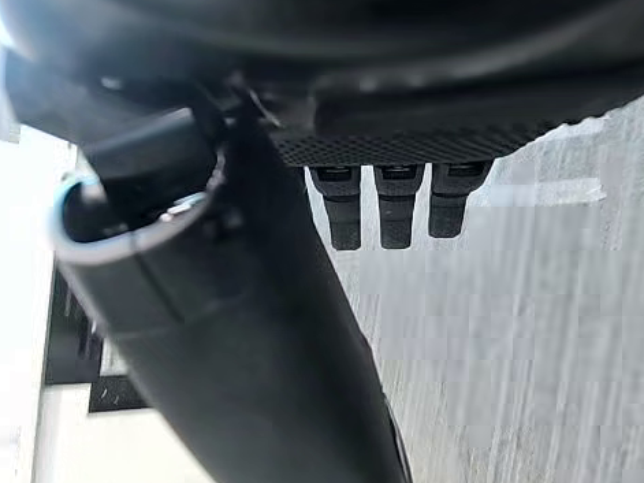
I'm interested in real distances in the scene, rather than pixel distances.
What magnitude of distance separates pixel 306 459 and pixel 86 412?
5.396 ft

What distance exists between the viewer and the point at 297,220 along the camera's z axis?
55 millimetres

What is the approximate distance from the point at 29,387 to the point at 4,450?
0.617 feet

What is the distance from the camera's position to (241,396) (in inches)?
2.09

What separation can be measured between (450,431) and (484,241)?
0.42 meters

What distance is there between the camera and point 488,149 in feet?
0.25

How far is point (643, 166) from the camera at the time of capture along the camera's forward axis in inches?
24.00

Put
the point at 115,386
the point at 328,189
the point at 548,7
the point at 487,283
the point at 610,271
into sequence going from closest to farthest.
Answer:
the point at 548,7
the point at 328,189
the point at 610,271
the point at 487,283
the point at 115,386

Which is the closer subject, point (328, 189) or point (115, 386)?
point (328, 189)

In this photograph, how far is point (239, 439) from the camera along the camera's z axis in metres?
0.06

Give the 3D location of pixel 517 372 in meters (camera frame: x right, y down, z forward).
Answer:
(0.369, 0.249, 0.739)

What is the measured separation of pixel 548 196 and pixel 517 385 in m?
0.36

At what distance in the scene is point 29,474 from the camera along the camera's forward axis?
131.6cm

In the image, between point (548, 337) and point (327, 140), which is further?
point (548, 337)

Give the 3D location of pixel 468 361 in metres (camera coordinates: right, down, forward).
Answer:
(0.309, 0.256, 0.841)

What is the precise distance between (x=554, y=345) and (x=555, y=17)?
2.541 feet

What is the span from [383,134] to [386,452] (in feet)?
0.17

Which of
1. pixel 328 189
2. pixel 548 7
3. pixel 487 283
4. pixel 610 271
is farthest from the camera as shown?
pixel 487 283

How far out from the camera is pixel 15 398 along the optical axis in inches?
51.71

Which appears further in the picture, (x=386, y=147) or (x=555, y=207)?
(x=555, y=207)

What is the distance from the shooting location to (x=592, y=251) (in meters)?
0.66

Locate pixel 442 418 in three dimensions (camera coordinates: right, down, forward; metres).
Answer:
(0.266, 0.393, 0.876)

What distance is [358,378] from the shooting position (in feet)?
0.20
